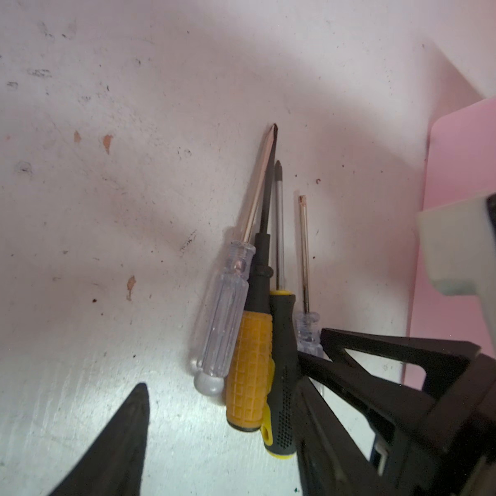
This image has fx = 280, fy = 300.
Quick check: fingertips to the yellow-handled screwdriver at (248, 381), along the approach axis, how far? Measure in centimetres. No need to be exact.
~4 centimetres
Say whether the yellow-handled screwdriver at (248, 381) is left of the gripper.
No
